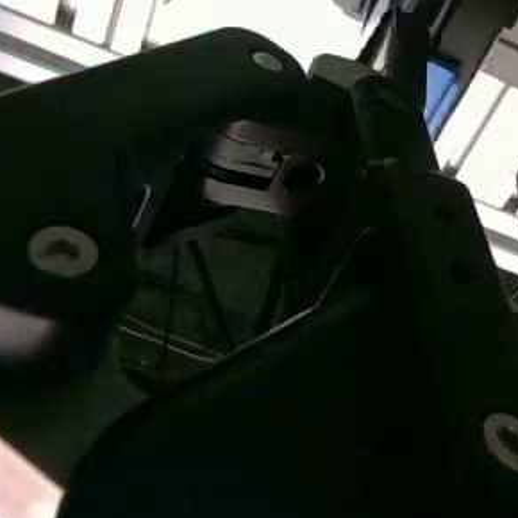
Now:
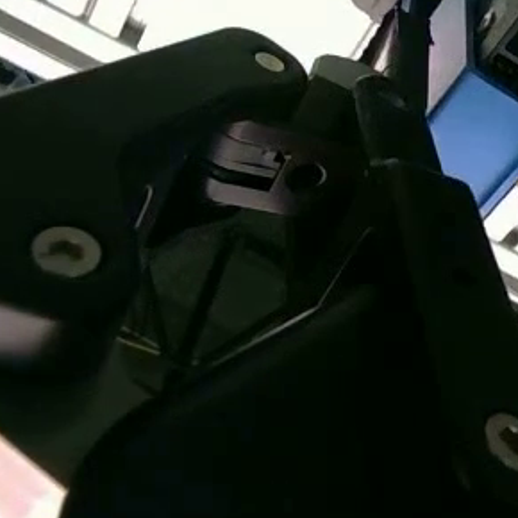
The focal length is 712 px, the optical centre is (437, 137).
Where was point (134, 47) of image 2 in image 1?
hidden
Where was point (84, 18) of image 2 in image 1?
[106, 45]
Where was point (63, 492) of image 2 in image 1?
on the gripper
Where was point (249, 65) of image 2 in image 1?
on the gripper
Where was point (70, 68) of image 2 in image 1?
hidden
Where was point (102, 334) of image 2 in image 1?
on the gripper
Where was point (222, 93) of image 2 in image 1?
on the gripper
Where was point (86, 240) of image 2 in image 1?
on the gripper
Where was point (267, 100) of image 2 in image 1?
on the gripper
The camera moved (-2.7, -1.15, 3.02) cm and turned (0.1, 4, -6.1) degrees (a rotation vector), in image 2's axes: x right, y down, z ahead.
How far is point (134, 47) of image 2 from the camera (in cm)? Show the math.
Same point in image 1: hidden, so can't triangulate
Estimated depth ≈ 30.0 cm
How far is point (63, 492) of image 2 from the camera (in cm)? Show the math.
Same point in image 1: it moves with the camera, so can't triangulate
Estimated depth ≈ 5.5 cm
